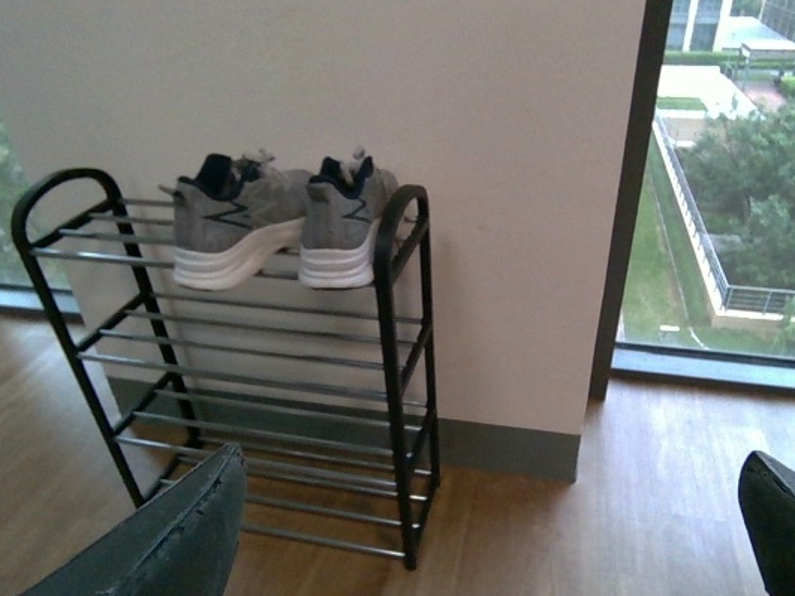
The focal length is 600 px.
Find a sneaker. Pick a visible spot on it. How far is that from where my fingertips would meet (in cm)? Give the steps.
Where the fingertips would meet: pixel (491, 466), depth ≈ 10.0 cm
Sneaker: pixel (349, 190), depth ≈ 57.2 cm
Ahead = object depth - fingertip depth = 57.2 - 10.0 = 47.2 cm
Right of the fingertips ≈ -9.9 cm
Down from the fingertips ≈ -15.8 cm
Distance = √(ahead² + right² + down²) = √(47.2² + (-9.9)² + (-15.8)²) = 50.7 cm
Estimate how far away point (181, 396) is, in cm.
99.8
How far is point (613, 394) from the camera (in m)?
1.173
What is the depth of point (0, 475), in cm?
103.4
